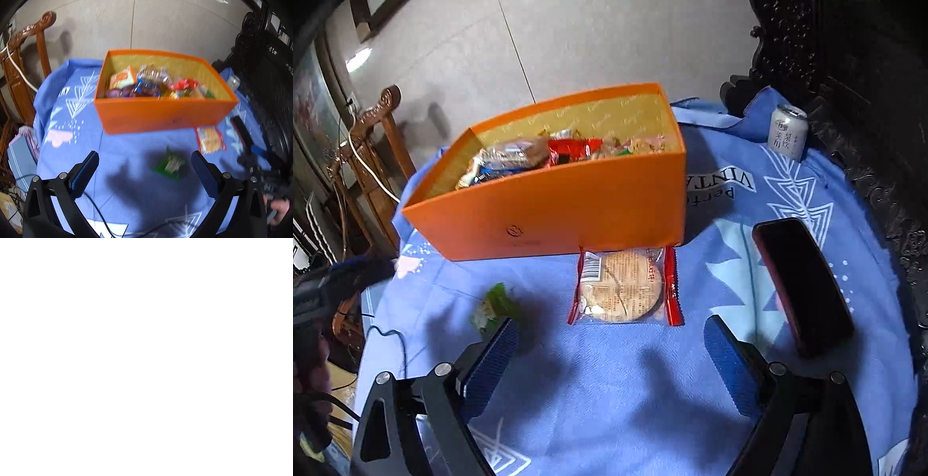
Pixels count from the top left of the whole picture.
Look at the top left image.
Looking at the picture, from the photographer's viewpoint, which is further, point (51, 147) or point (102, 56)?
point (102, 56)

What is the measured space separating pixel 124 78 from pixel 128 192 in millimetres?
253

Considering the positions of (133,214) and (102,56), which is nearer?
(133,214)

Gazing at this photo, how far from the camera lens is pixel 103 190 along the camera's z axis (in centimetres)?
18.7

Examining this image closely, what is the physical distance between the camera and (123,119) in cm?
20.9

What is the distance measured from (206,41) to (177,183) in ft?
1.875

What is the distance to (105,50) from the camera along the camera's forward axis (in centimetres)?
39.8

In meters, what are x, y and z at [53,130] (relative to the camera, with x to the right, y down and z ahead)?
(-0.256, 0.027, 0.240)

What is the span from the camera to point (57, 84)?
0.313 m

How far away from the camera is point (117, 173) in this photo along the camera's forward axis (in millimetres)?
211

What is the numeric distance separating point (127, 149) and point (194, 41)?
514 millimetres

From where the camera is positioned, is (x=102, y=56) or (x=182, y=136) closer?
(x=182, y=136)

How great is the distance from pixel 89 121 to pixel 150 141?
16.5cm

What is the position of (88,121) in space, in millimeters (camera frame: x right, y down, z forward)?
(-147, 2, 272)

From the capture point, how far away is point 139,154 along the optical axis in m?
0.241

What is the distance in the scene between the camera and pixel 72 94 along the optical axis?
319mm

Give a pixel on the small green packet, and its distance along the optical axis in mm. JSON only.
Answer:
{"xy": [169, 164], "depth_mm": 204}

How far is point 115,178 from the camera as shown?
205 millimetres
